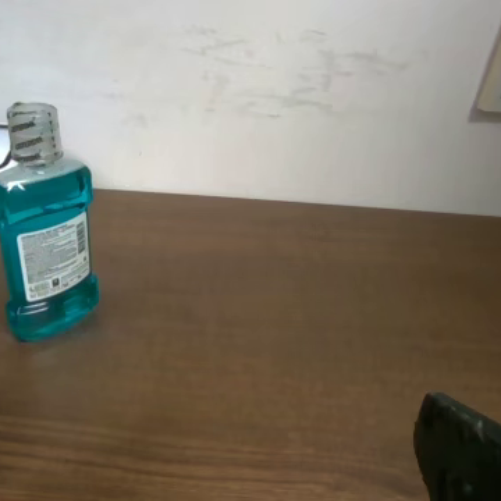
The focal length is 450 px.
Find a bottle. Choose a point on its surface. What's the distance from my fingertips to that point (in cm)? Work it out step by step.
Where the fingertips would meet: pixel (194, 414), depth ≈ 9.5 cm
Bottle: pixel (39, 194), depth ≈ 30.5 cm
Forward = object depth - fingertip depth = 30.5 - 9.5 = 21.0 cm
Right of the fingertips ≈ -10.5 cm
Down from the fingertips ≈ -7.2 cm
Straight-line distance = √(forward² + right² + down²) = √(21.0² + (-10.5)² + (-7.2)²) = 24.6 cm
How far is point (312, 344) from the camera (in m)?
0.372
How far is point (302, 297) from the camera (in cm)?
43.3
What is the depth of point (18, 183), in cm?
29.5
